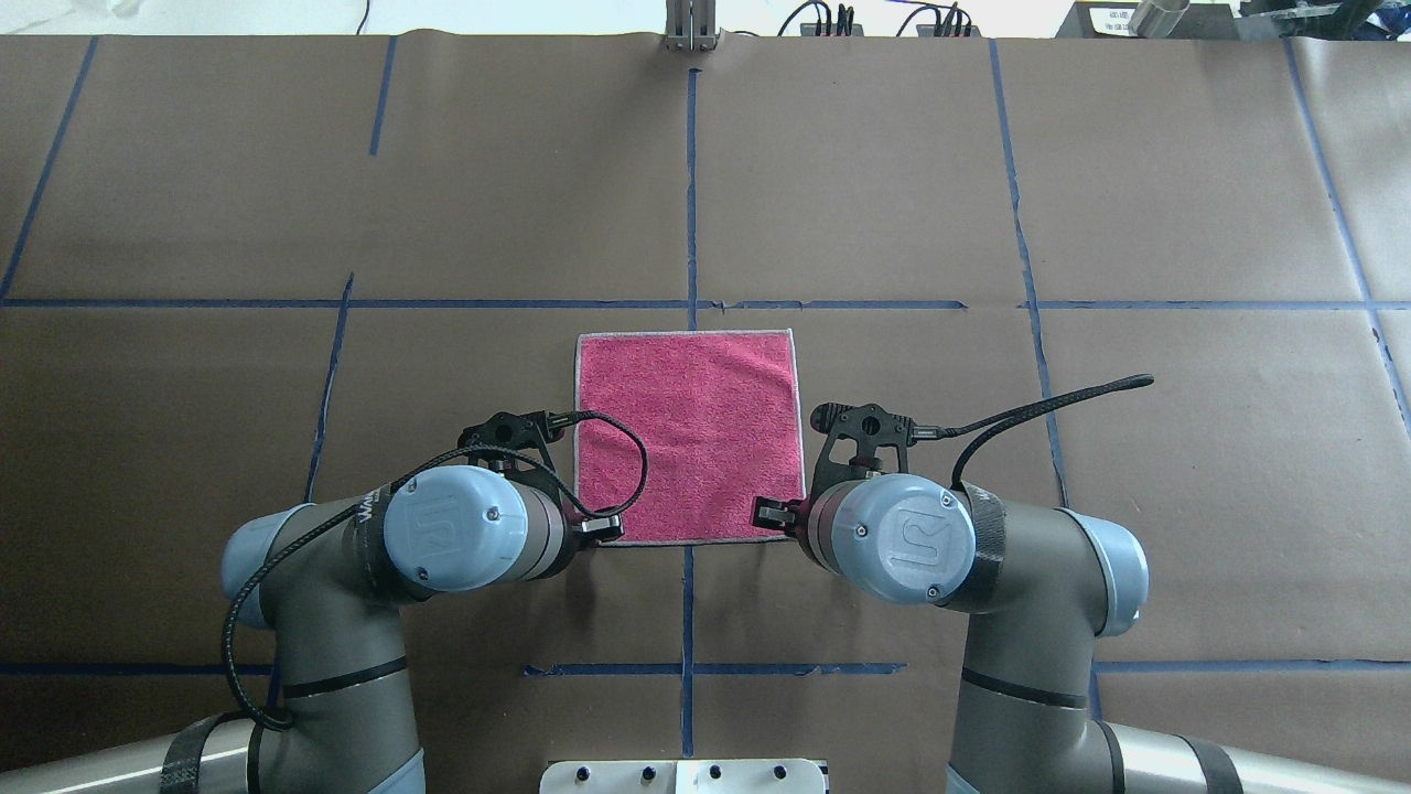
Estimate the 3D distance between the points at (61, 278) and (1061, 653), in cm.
109.8
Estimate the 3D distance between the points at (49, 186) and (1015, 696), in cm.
117.9
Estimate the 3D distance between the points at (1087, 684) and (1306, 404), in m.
0.606
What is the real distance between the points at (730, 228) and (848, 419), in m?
0.397
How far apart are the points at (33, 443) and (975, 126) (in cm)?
114.6
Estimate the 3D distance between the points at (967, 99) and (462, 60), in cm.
66.7
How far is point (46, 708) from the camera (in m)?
0.733
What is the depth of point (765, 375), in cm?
86.2
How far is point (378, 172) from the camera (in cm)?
95.8
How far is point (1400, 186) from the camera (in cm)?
96.5
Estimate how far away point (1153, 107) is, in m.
1.004
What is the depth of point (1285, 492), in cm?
82.3
